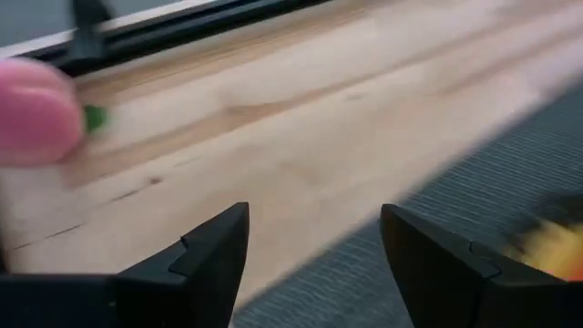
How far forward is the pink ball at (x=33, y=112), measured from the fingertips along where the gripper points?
8.9 centimeters.

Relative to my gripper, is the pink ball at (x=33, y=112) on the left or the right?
Left.

